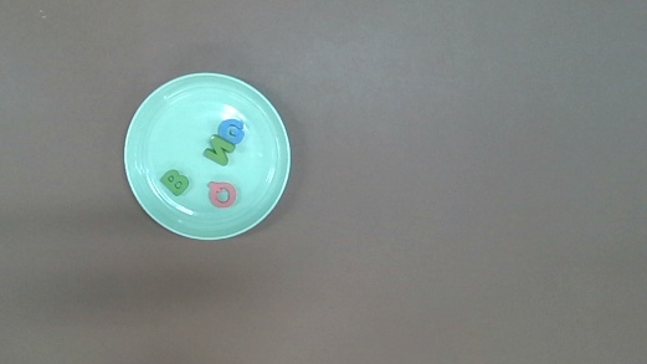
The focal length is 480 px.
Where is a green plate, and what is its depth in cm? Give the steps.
Pixel: (208, 143)
Endpoints: (207, 73), (207, 239)
Apparent size = 239 − 73 = 166 px
True size ≈ 19.8 cm
Depth = focal length × true size ÷ apparent size = 480 × 19.8 ÷ 166 = 57.3 cm
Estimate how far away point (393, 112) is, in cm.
58.5
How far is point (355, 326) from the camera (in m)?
0.638
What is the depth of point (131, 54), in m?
0.576
